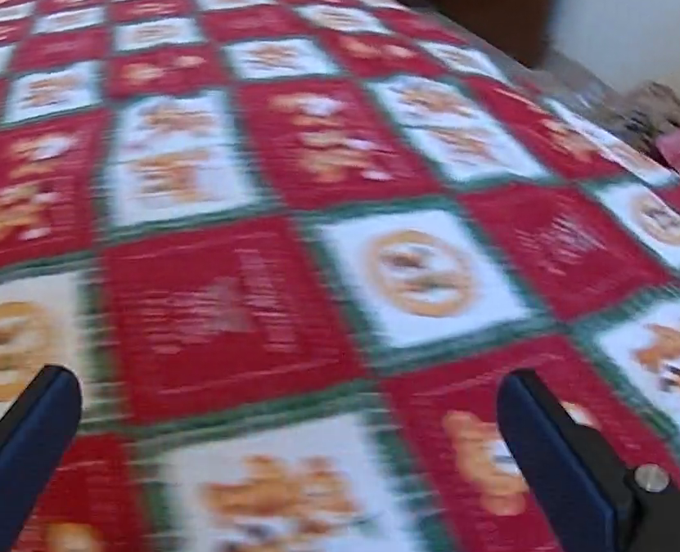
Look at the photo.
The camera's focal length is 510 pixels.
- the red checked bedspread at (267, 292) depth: 21.7 centimeters
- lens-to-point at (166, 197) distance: 25.5 centimeters
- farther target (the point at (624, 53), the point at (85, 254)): The point at (624, 53)
